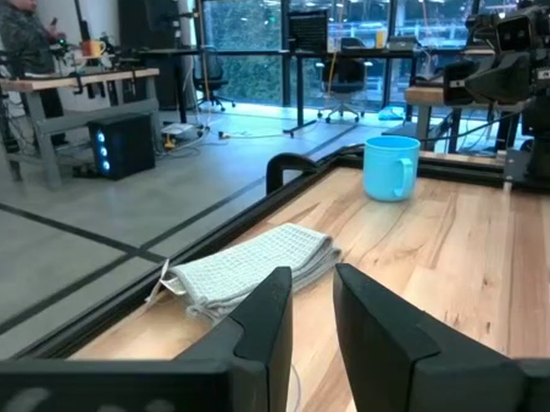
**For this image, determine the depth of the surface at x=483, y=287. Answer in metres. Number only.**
0.416

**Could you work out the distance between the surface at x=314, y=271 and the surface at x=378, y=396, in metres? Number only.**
0.360

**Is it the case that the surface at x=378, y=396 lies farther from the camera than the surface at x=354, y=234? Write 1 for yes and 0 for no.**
0

